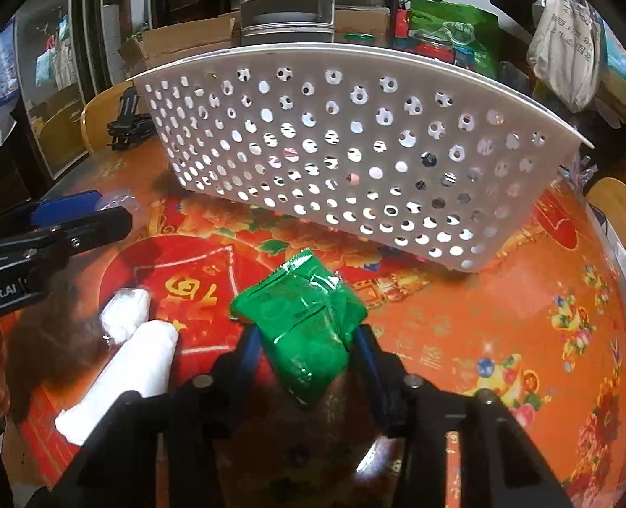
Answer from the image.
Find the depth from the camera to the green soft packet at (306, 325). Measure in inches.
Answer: around 4 inches
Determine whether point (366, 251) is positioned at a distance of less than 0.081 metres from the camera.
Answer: no
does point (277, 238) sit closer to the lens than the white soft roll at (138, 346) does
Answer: no
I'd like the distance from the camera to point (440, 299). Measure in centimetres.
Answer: around 15 centimetres
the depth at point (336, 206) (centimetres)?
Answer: around 15 centimetres
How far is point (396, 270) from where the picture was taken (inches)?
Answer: around 6 inches
